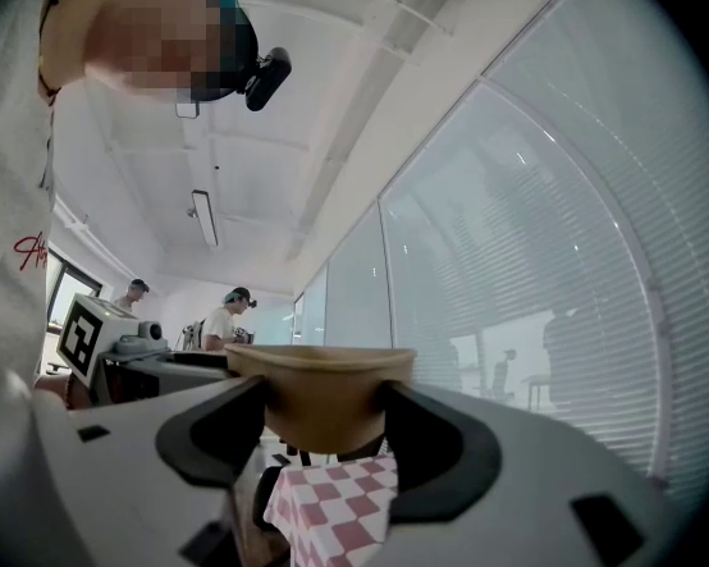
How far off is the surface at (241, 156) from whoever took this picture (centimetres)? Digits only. 188.0
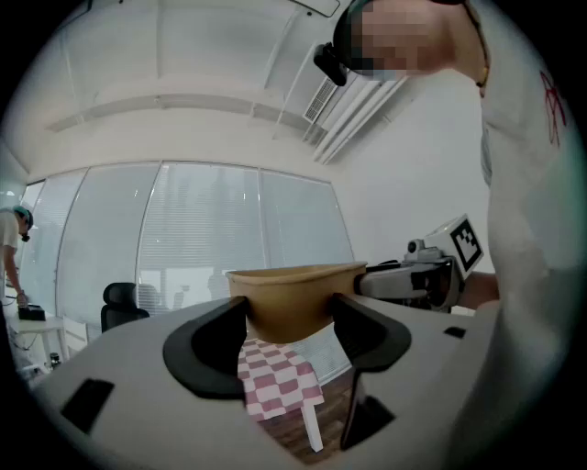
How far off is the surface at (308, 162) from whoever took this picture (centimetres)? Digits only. 186.0
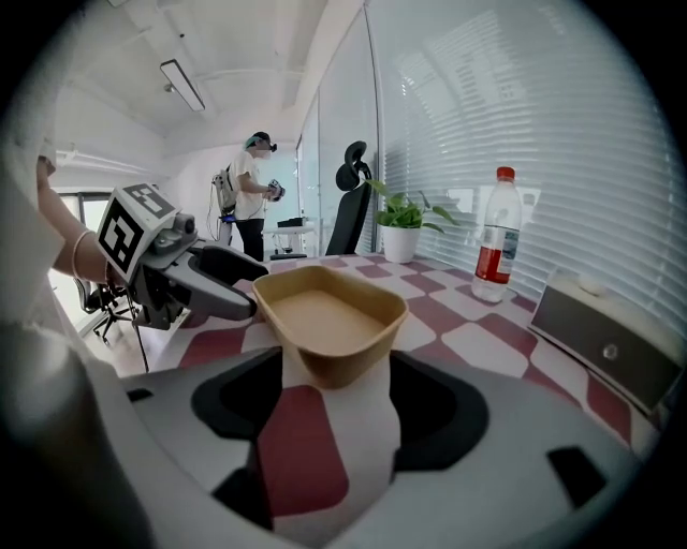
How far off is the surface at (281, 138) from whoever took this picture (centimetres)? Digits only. 270.2
